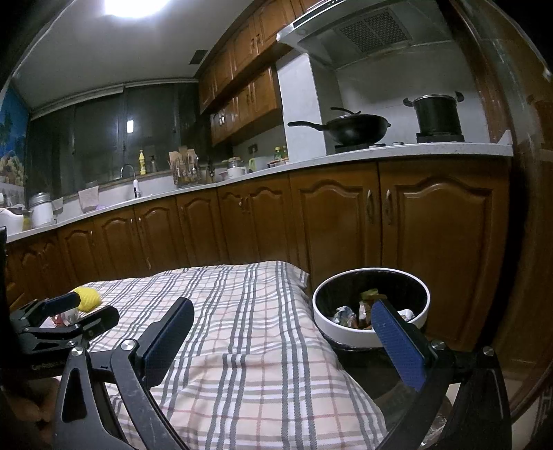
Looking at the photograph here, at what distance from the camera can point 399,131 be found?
38.53 inches

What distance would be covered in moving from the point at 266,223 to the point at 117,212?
110.9cm

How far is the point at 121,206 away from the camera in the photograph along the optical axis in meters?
1.22

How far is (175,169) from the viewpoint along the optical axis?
178.3 cm

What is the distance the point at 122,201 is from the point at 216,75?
1.51m

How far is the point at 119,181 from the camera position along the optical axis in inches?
61.01

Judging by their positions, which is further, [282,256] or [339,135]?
[282,256]

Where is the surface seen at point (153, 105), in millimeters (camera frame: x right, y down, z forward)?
(-1445, -1497, 1766)

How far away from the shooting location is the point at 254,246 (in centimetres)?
141.0

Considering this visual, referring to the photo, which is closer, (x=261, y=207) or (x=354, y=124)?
(x=354, y=124)

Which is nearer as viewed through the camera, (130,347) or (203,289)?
(130,347)

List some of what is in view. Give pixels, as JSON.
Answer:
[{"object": "yellow net", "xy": [88, 298]}, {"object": "bin", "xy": [371, 308]}]

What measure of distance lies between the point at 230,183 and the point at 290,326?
1335 millimetres

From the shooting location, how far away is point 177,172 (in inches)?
70.36

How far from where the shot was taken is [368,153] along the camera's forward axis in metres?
0.62

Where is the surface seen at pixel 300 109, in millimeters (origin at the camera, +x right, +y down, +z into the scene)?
(125, -806, 1176)

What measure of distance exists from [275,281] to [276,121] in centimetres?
155.1

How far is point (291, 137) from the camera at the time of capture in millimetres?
1307
